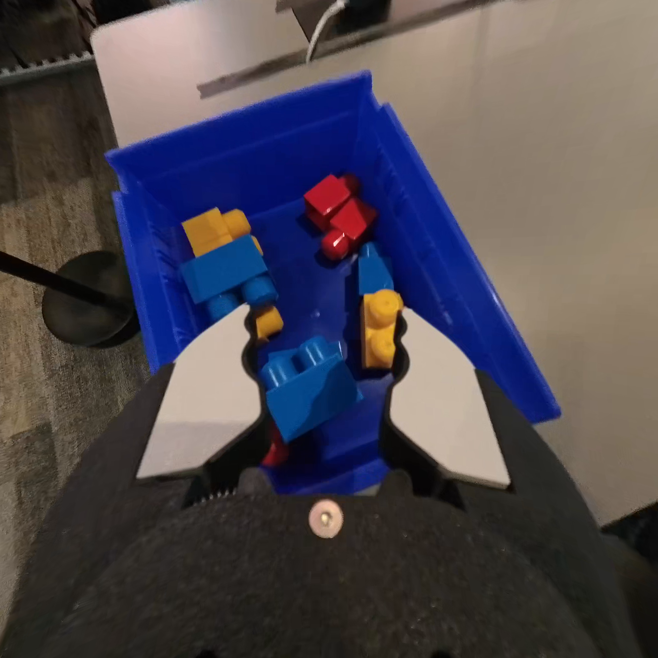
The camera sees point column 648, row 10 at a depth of 14.0 inches.
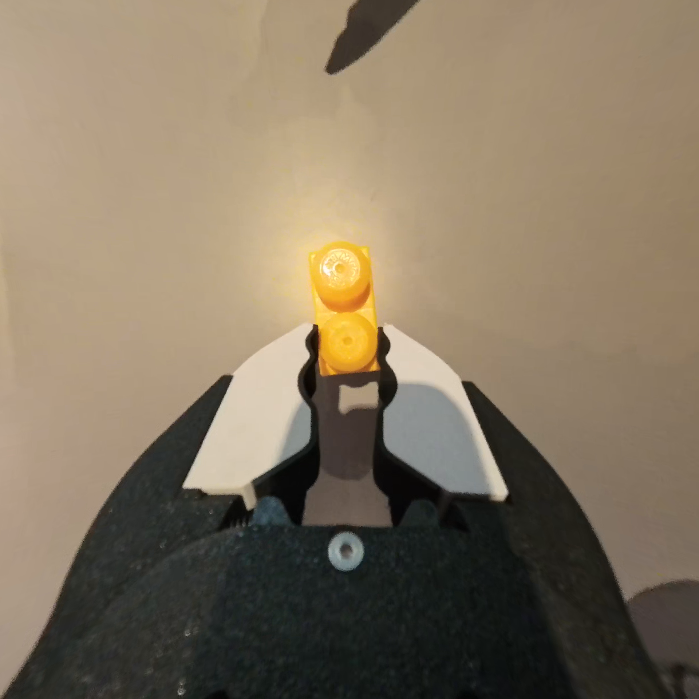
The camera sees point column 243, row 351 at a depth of 7.4 inches.
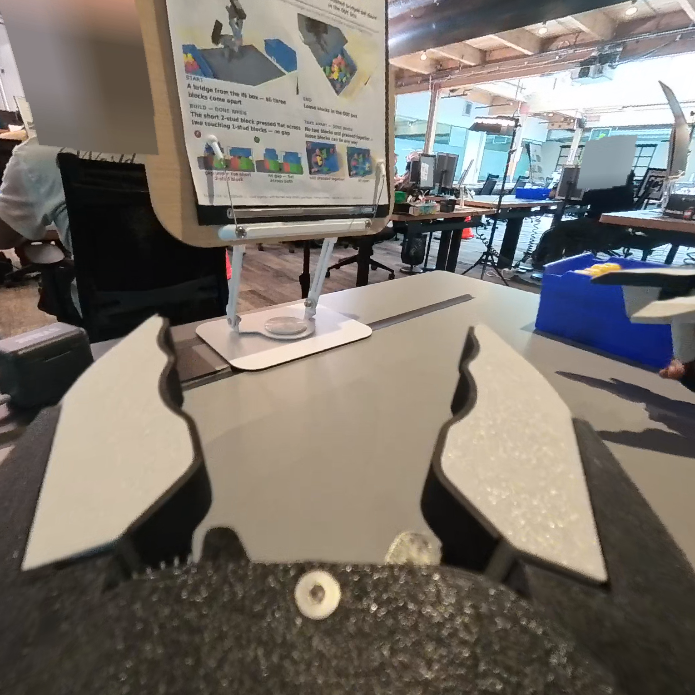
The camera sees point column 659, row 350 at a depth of 20.3 inches.
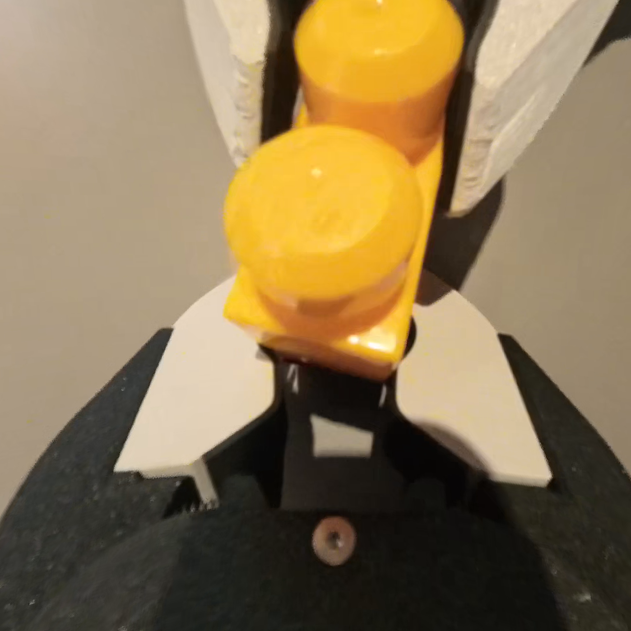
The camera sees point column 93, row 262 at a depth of 6.4 inches.
